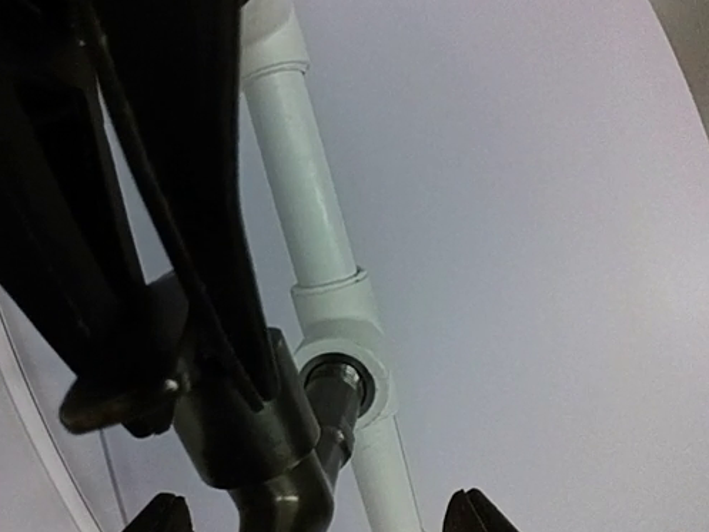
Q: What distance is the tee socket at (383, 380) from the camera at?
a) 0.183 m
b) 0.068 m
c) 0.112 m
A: a
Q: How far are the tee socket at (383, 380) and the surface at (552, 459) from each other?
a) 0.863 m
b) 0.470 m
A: b
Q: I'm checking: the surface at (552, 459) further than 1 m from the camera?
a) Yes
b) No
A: b
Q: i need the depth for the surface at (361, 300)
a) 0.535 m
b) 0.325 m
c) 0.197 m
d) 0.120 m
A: c
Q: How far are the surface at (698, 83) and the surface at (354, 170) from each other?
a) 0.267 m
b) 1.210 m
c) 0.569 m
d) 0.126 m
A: c
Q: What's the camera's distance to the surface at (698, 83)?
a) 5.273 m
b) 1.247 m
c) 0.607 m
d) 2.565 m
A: c
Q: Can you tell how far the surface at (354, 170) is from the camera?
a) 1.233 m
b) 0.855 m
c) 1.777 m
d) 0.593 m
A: d
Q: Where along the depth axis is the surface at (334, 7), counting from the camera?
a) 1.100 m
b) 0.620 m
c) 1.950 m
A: b
